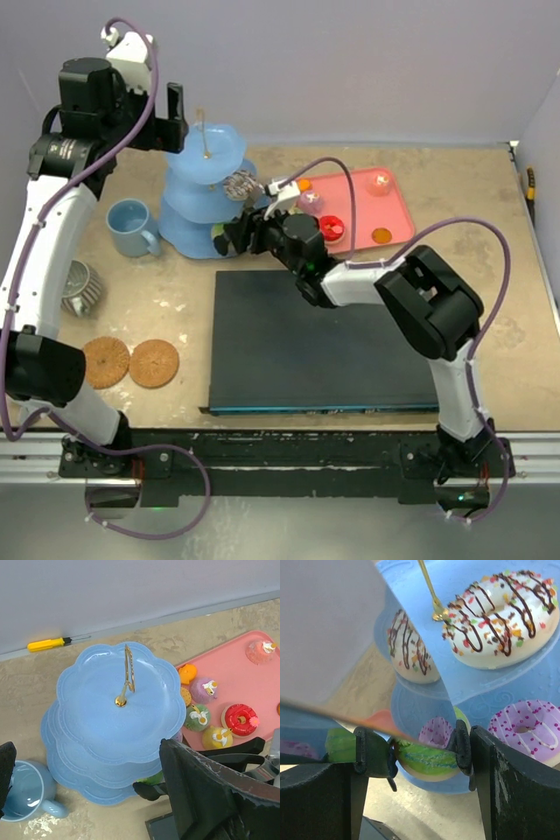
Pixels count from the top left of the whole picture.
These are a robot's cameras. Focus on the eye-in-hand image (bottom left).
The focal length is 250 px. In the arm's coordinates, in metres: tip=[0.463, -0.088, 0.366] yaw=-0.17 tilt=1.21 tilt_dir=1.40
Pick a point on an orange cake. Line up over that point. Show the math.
Orange cake: at (187, 671)
Where the gripper would land: (95, 777)
Error right in the picture ≈ 0.192 m
Error up in the picture ≈ 0.228 m
Picture right, in the arm's axes = (cos(yaw), sin(yaw)) = (cos(-0.17), sin(-0.17)) = (0.986, -0.169)
Picture up, in the arm's axes = (-sin(yaw), cos(yaw)) = (0.169, 0.986)
Move = error right · picture right + error up · picture up = 0.192 · (0.986, -0.169) + 0.228 · (0.169, 0.986) = (0.228, 0.192) m
New position = tip + move = (0.463, -0.088) + (0.228, 0.192) = (0.691, 0.104) m
Distance to move = √(0.228² + 0.192²) = 0.298 m
Already lined up (within 0.02 m)? 0.298 ≥ 0.02, so no
